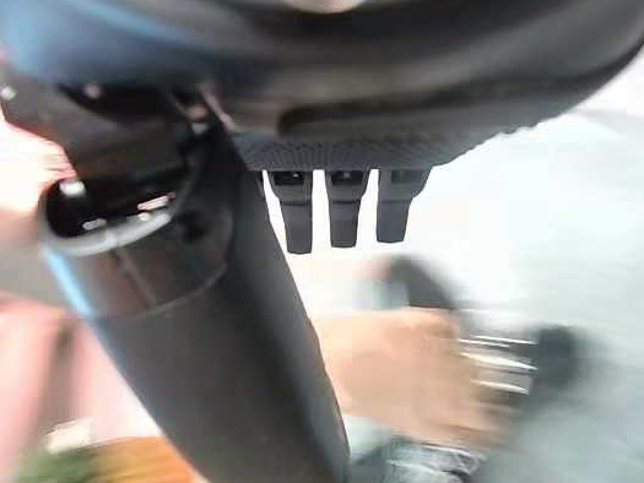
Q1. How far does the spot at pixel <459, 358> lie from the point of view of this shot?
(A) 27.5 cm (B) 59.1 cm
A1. A

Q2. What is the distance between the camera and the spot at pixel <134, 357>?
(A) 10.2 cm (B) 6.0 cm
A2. B

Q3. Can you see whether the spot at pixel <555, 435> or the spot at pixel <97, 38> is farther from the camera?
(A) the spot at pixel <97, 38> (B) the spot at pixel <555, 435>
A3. B

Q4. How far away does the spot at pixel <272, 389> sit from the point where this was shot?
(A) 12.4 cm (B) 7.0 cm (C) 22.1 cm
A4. B

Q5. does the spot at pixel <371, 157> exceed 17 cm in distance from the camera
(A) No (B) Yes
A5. A

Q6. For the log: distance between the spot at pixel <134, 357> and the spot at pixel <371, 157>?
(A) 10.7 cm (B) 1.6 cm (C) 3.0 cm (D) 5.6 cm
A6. D

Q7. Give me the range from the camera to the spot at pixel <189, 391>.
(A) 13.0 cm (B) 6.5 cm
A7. B

